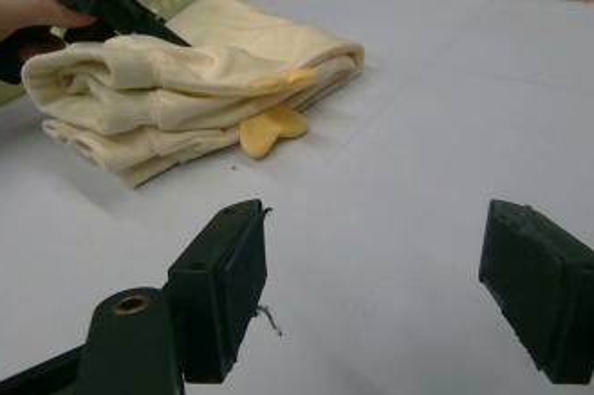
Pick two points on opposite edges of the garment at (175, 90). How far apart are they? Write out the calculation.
True size ≈ 21.1 cm
Endpoints: (50, 133), (335, 36)
Size in pixels = √((335 − 50)² + (133 − 36)²) = 301 px
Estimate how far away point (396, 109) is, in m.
0.28
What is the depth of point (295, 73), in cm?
25.7
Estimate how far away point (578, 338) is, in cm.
7.4
